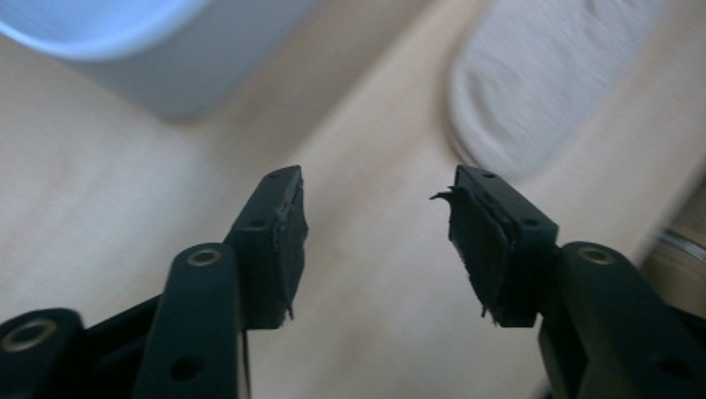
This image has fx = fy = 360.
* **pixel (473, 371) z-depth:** 187 mm
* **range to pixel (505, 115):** 195 mm
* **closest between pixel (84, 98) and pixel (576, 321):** pixel (576, 321)
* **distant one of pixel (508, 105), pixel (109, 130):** pixel (508, 105)
